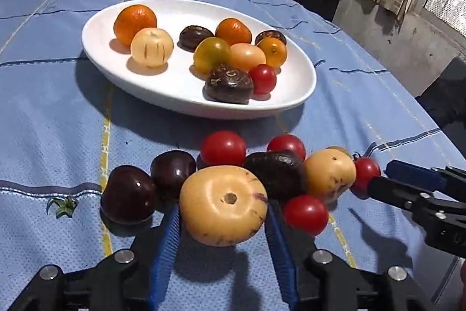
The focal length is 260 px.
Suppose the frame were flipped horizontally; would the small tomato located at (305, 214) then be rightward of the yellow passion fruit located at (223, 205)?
No.
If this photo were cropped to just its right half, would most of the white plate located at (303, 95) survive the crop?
Yes.
